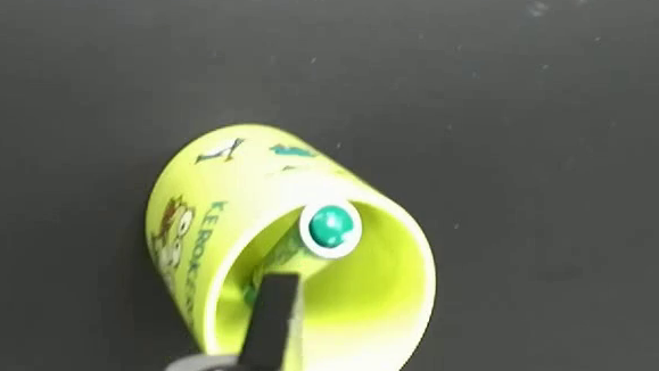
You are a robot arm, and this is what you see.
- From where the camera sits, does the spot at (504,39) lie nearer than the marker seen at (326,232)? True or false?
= False
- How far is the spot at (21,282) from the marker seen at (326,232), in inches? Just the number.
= 5.1
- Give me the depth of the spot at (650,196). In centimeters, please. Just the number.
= 46.8
